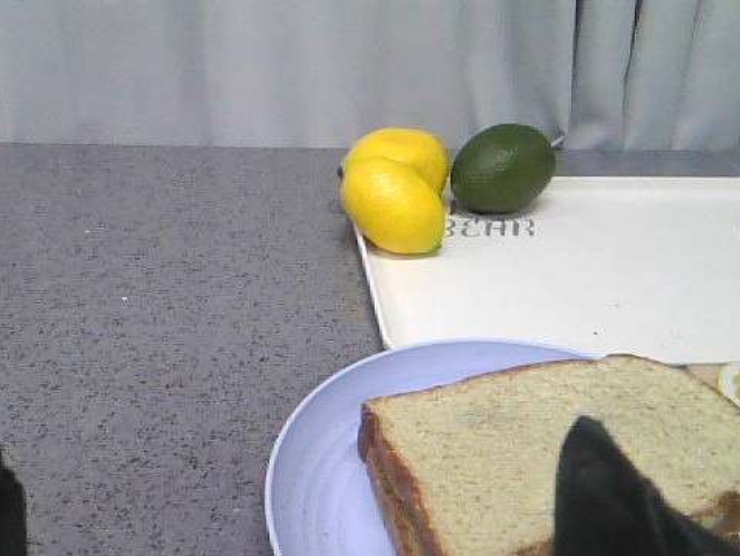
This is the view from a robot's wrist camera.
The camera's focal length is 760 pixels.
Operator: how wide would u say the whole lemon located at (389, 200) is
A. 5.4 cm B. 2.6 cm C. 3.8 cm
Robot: A
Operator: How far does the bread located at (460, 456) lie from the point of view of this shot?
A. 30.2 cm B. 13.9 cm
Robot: A
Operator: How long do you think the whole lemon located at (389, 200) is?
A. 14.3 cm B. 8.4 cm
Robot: B
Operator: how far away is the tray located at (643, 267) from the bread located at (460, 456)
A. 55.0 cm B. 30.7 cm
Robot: B
